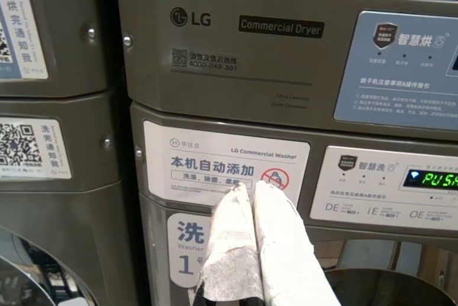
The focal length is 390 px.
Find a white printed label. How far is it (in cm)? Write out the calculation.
Position in the image: (200, 161)
Opposite edges: (146, 158), (302, 180)
Apparent size = sqrt((302 - 146)**2 + (180 - 158)**2) = 158 px
Physical size ~ 18.7 cm
Distance from the camera = focal length * physical size / apparent size = 390 * 18.7 / 158 = 46.2 cm
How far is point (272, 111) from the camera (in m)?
0.405
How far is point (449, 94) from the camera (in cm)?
37.3
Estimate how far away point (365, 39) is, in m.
0.347
